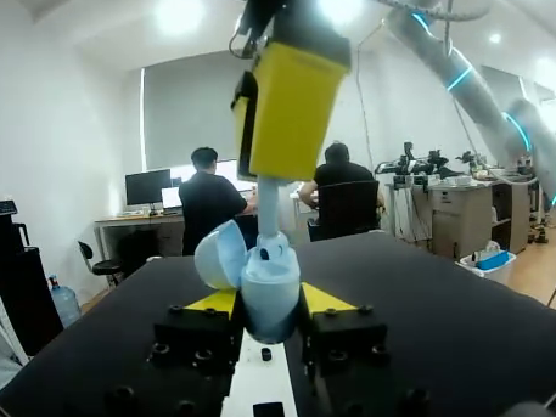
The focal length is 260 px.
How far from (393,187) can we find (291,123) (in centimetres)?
245.5

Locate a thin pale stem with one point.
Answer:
(264, 210)

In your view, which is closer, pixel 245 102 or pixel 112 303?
pixel 245 102

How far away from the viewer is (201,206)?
5.113 ft

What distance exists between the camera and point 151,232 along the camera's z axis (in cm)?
245.3

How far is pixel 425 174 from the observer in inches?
70.74

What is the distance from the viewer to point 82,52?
1611mm

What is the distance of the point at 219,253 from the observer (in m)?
0.101

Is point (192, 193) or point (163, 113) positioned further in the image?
point (163, 113)

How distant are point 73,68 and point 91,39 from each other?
329 mm

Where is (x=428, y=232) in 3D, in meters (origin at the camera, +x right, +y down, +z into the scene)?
(1.237, 0.219, 1.838)

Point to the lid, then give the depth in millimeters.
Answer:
(223, 254), 103 millimeters

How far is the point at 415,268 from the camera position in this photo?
16.52 inches

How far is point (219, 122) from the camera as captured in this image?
261.0cm

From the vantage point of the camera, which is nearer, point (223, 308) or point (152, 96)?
point (223, 308)

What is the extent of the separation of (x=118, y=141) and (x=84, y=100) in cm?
70.2

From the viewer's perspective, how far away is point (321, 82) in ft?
0.219

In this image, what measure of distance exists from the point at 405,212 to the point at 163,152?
258.8 cm

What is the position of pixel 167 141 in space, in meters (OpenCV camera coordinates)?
(-1.231, -0.731, 2.590)
